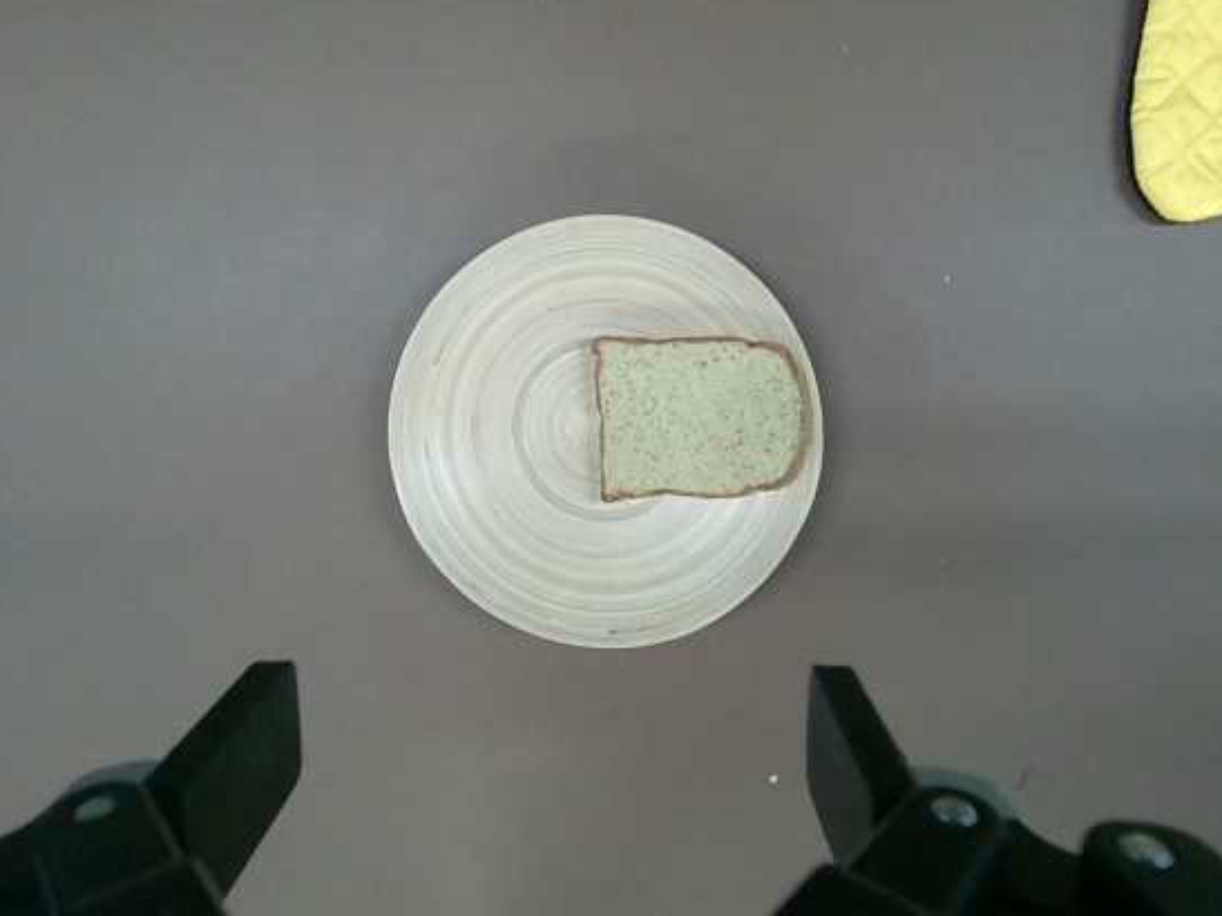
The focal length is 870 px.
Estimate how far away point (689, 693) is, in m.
0.65
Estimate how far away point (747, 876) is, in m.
0.66
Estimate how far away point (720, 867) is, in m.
0.66
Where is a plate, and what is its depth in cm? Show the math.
Position in the image: (494, 425)
Edge pixels: (389, 431), (820, 431)
Span in the image = 820 - 389 = 431 px
Physical span ≈ 30.0 cm
Distance = focal length × physical span / span in the image = 870 × 30.0 / 431 = 60.6 cm
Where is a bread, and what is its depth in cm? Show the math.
Position in the image: (702, 414)
Edge pixels: (602, 420), (807, 412)
Span in the image = √((807 - 602)² + (420 - 412)²) = 205 px
Physical span ≈ 14.0 cm
Distance = focal length × physical span / span in the image = 870 × 14.0 / 205 = 59.4 cm
